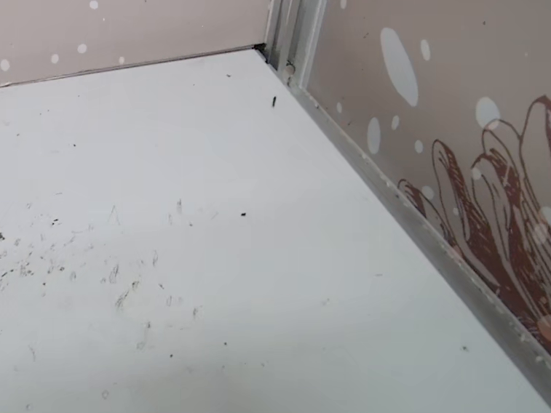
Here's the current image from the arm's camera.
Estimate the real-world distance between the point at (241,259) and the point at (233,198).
54 mm
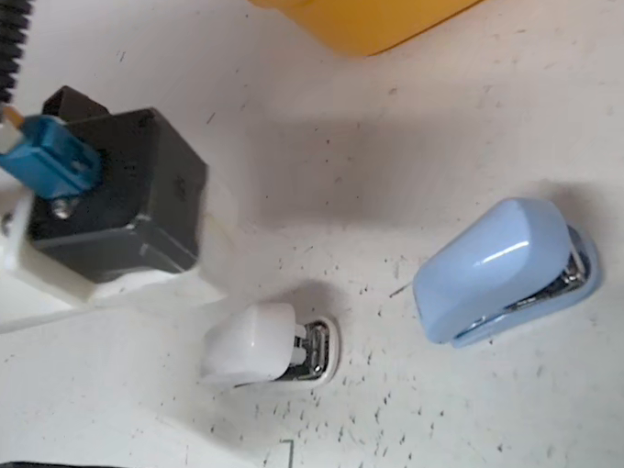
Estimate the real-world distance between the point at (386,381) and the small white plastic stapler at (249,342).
55 mm
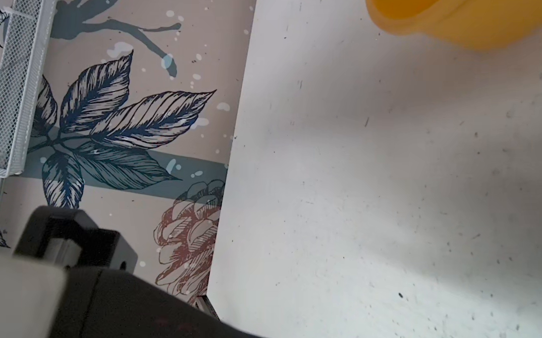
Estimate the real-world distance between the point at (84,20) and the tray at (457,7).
693 mm
